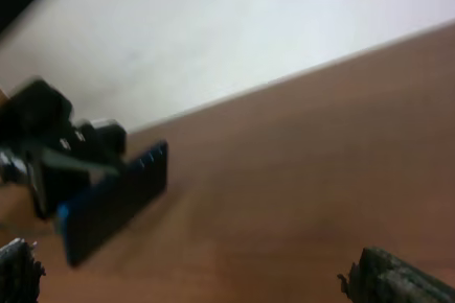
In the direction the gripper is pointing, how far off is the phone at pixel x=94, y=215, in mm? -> 188mm
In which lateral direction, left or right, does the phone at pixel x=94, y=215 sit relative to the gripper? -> Left
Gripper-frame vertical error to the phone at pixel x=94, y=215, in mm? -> Down 130mm
